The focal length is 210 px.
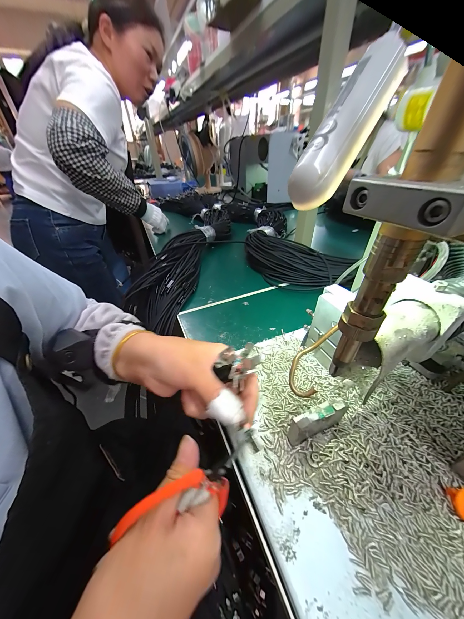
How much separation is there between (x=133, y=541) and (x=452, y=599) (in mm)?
193

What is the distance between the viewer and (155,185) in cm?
131.8

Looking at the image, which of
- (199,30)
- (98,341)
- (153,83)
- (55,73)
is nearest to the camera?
(98,341)

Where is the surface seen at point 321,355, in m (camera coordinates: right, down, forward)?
(0.109, 0.056, 0.254)

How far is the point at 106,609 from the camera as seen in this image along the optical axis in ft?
0.34

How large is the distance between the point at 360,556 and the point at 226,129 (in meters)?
1.52

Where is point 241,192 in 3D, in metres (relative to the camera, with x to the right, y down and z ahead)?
(0.052, -0.654, 1.163)

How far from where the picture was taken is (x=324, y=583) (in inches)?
5.11

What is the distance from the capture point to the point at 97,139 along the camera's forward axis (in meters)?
0.48

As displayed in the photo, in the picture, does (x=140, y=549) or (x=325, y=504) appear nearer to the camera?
(x=140, y=549)

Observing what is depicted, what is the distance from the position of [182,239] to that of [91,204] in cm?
41.1

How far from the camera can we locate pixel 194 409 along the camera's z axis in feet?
0.61

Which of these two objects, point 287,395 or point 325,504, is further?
point 287,395

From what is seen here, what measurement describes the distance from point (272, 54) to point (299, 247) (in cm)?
72.7

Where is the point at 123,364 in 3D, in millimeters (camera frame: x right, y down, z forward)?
(-111, 56, 212)

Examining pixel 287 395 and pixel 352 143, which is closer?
pixel 352 143

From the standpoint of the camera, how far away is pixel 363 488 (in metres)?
0.16

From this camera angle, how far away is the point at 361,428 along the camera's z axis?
0.19m

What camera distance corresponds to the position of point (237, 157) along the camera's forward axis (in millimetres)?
1119

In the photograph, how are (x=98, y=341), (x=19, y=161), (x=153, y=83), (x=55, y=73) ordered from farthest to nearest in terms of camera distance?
1. (x=153, y=83)
2. (x=19, y=161)
3. (x=55, y=73)
4. (x=98, y=341)

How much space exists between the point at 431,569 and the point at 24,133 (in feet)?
3.20

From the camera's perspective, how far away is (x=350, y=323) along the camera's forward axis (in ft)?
0.37

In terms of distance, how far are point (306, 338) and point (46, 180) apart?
77.6cm
